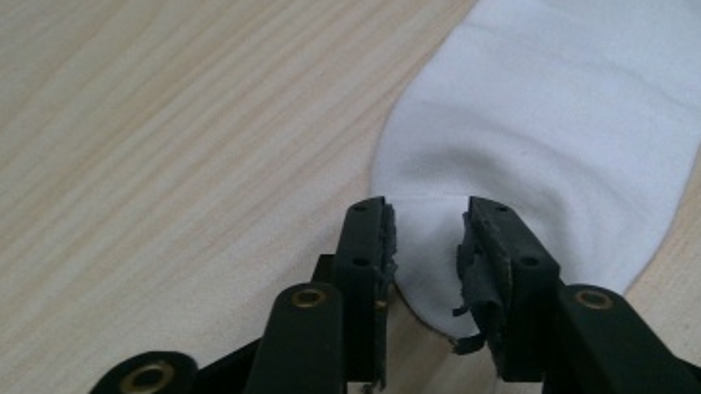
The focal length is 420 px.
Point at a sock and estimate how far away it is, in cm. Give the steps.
Pixel: (550, 117)
Endpoints: (433, 59), (680, 189)
Size in pixels = sqrt((680 - 433)^2 + (189 - 59)^2) = 279 px
Real size ≈ 8.3 cm
Distance = focal length * real size / size in pixels = 420 * 8.3 / 279 = 12.5 cm
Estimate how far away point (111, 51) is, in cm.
14.5
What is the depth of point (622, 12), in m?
0.142
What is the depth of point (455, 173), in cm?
10.4
